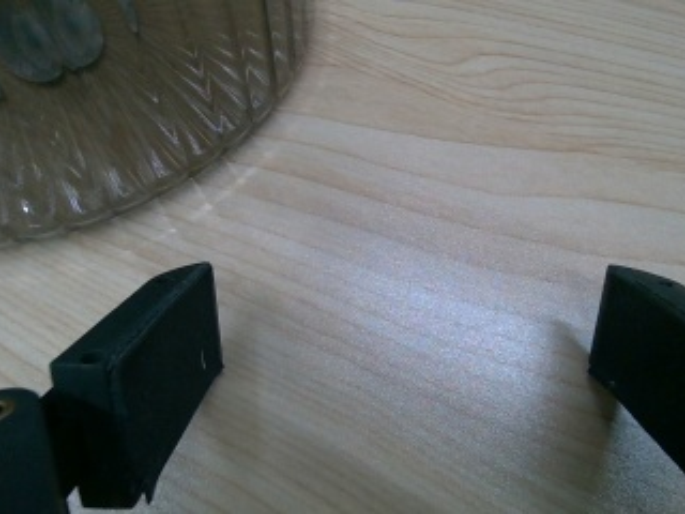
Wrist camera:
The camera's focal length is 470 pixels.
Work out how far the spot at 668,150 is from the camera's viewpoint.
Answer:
12.6 centimeters
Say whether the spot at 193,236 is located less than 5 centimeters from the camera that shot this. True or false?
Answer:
False
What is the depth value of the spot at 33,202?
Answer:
10.6 centimeters
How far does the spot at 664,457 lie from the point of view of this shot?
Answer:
9.0 centimeters
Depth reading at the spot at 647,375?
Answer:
7.3 centimeters
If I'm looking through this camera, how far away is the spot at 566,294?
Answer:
10.7 centimeters
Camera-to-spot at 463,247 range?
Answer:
11.4 centimeters
